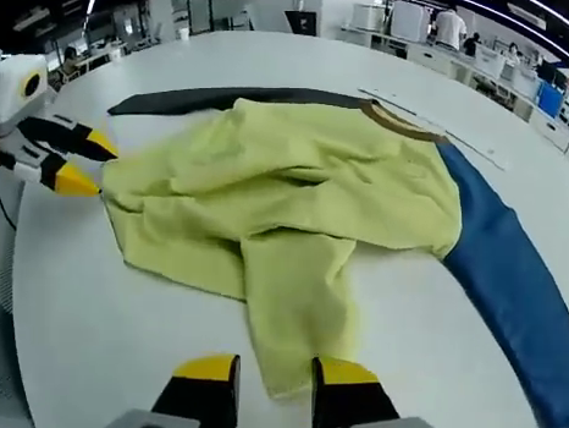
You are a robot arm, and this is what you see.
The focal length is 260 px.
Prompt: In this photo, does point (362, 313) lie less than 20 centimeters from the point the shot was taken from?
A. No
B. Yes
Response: B

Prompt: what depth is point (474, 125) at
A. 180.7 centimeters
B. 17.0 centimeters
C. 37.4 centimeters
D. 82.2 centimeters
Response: C

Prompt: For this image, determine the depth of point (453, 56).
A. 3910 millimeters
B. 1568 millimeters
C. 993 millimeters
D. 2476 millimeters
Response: B

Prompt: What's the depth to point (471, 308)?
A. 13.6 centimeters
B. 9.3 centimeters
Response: A

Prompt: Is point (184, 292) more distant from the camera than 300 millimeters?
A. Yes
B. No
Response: B

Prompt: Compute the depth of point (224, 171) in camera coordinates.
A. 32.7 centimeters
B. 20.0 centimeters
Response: B

